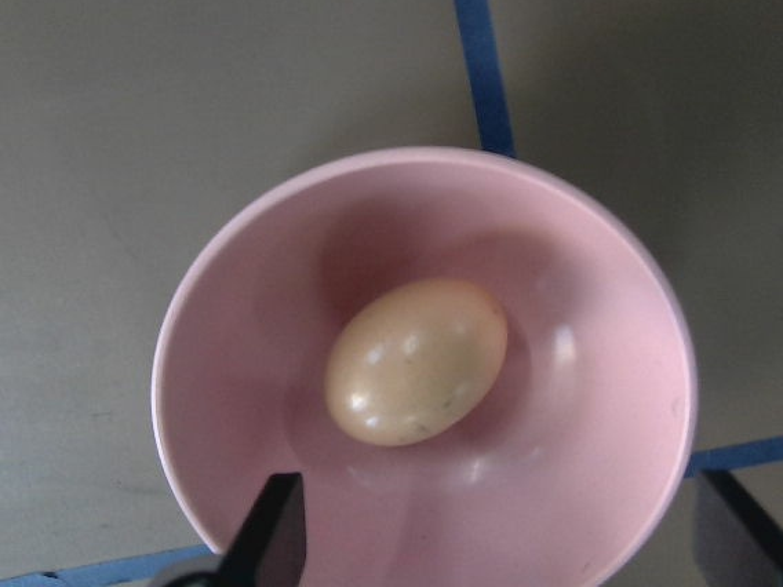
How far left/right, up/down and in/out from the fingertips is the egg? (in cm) 2.1 centimeters to the left, 2.7 centimeters up and 2.0 centimeters forward, relative to the hand.
